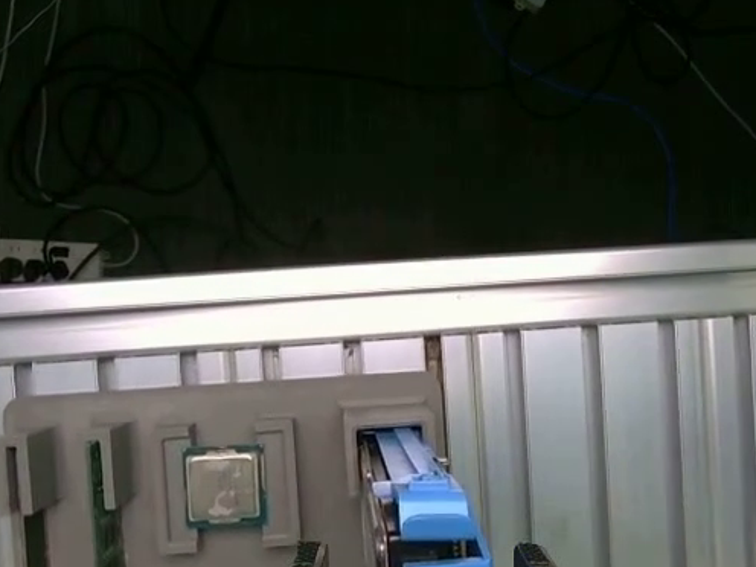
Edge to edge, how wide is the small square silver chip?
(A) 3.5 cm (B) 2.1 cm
(A)
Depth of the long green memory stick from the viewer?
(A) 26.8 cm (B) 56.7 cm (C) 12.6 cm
(A)
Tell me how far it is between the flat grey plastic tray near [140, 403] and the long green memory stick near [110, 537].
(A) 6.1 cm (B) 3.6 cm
(A)
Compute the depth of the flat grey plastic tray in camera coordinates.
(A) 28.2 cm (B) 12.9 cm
(A)
